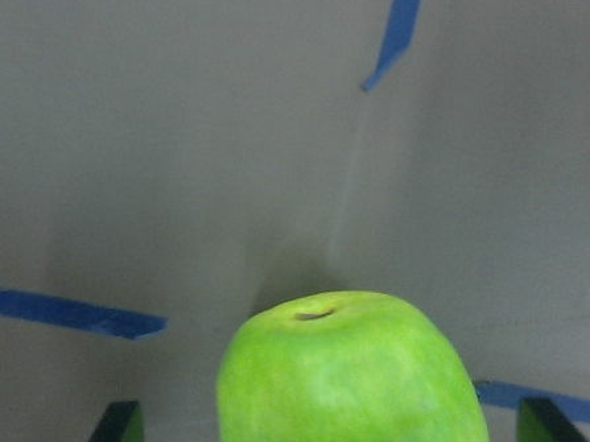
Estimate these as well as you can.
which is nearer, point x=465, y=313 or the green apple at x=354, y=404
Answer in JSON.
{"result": "green apple at x=354, y=404"}
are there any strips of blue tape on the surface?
yes, there are a few blue strips stuck on the grey surface.
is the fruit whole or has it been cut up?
it looks whole, with no cuts showing on the part in view.
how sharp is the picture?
it's a bit soft and blurry, without much fine detail.
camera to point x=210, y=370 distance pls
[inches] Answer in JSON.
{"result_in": 8.7}
